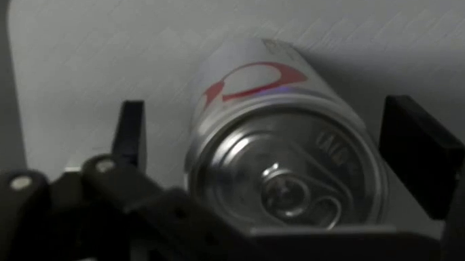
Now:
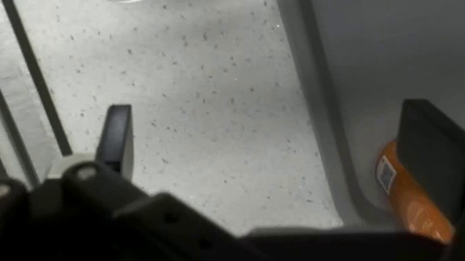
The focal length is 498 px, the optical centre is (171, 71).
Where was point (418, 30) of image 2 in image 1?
hidden
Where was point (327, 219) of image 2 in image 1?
out of view
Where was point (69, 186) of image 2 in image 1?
on the gripper
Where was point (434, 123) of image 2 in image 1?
on the gripper
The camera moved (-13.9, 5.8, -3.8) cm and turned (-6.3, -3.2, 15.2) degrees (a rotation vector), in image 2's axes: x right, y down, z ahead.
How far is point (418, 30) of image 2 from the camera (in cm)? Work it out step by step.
Same point in image 1: hidden, so can't triangulate
Depth ≈ 29.9 cm
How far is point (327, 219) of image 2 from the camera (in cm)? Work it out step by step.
Same point in image 1: out of view, so can't triangulate
Depth ≈ 34.7 cm
